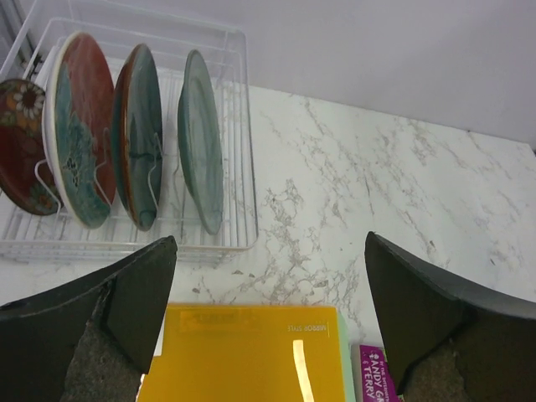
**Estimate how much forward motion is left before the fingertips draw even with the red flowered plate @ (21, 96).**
23.5 centimetres

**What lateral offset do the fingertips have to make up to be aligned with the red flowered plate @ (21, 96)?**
left: 27.4 centimetres

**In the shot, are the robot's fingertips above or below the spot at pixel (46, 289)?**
above

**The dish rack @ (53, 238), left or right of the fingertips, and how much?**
left: 28.0 centimetres

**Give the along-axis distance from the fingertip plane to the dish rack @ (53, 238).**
15.0 centimetres

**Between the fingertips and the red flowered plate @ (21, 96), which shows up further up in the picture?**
the red flowered plate @ (21, 96)

